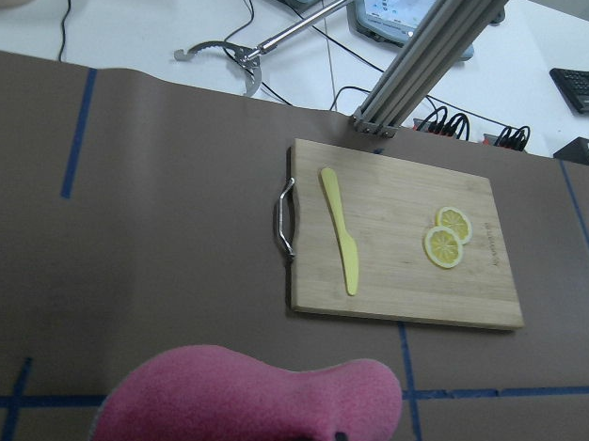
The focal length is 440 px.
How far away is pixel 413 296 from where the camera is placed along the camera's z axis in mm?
550

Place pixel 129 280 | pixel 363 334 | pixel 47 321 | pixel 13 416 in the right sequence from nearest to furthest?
pixel 13 416 < pixel 47 321 < pixel 129 280 < pixel 363 334

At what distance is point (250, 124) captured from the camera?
1.980 feet

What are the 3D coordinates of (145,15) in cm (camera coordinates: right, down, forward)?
(-26.0, -35.7, 76.3)

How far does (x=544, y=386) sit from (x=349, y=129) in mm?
443

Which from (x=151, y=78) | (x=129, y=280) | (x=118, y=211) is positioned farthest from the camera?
(x=151, y=78)

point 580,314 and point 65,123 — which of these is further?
point 580,314

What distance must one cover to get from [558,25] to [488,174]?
2.920 feet

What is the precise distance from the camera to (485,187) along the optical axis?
690mm

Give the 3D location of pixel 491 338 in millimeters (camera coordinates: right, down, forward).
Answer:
(262, 157, 581)

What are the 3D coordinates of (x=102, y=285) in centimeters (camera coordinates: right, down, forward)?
(-19.5, 6.6, 44.3)

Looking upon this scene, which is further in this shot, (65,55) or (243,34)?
(243,34)

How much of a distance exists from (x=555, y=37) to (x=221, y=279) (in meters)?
1.281

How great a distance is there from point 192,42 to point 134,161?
0.350 m

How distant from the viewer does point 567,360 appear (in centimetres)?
61.0

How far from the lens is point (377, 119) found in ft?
2.116

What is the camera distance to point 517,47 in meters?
1.156

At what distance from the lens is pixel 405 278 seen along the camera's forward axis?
0.557 meters

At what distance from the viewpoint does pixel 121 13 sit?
748mm

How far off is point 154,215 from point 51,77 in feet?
0.720

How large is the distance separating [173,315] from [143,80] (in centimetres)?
31.6

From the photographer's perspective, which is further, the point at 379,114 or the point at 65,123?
the point at 379,114

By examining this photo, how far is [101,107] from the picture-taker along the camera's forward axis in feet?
1.757
